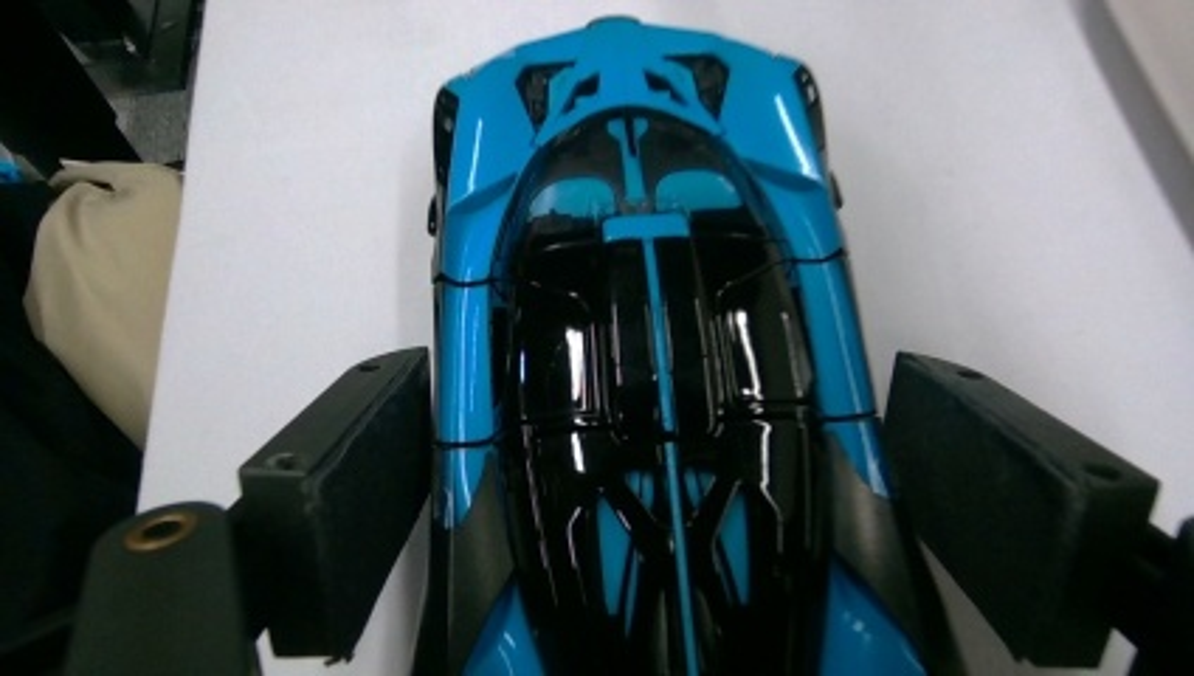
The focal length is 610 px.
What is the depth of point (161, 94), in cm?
101.1
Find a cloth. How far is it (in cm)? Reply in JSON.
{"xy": [111, 223], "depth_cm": 23.5}
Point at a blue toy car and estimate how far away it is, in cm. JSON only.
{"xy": [668, 539], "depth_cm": 6.6}
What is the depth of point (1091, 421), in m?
0.106
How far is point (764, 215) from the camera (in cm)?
8.5
